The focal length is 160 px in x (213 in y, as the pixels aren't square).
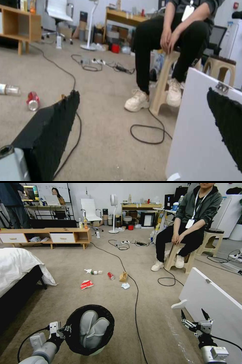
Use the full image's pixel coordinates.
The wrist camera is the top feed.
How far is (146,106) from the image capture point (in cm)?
137.8

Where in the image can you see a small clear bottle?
[3,88]

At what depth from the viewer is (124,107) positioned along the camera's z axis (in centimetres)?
131.0

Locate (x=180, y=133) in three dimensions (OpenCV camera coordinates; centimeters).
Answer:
(23.3, 12.7, 60.2)

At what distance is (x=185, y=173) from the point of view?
0.533 m

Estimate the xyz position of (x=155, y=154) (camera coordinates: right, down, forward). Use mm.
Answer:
(196, 269, 858)

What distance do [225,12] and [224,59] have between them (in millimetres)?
1901

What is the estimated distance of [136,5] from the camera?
188.22 inches

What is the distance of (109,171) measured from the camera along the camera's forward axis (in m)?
0.705

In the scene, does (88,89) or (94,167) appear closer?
(94,167)

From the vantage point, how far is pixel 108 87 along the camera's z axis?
1.675 meters

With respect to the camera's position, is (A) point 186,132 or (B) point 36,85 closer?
(A) point 186,132

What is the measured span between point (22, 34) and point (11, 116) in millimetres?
1544

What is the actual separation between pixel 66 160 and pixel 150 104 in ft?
2.771

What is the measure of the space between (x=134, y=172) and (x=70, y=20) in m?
3.123

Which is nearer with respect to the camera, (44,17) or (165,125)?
(165,125)

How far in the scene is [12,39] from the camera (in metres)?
2.283

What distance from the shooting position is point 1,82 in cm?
127.9
